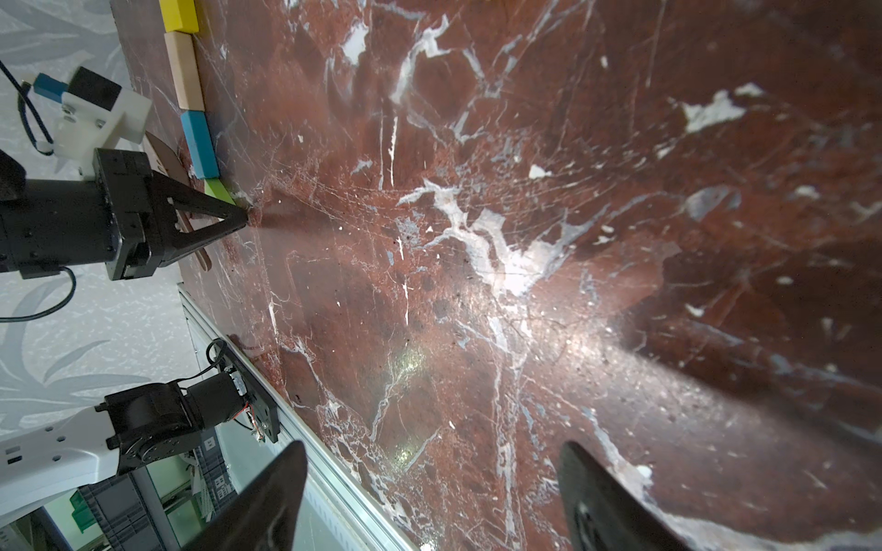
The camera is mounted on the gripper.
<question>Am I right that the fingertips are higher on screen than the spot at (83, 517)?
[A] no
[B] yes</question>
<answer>[B]</answer>
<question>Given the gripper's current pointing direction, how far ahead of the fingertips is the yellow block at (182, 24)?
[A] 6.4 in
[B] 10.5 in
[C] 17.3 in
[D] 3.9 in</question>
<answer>[B]</answer>
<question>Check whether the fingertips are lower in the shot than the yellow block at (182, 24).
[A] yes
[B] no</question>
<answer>[A]</answer>
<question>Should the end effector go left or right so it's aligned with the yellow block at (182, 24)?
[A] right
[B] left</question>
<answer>[B]</answer>
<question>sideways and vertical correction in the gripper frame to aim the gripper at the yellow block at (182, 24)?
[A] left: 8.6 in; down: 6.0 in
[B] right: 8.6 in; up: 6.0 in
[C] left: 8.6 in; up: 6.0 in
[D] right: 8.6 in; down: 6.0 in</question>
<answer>[C]</answer>
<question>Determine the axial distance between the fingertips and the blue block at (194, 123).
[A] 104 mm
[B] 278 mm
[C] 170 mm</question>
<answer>[B]</answer>
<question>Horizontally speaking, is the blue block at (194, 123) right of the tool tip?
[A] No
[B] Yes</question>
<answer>[A]</answer>
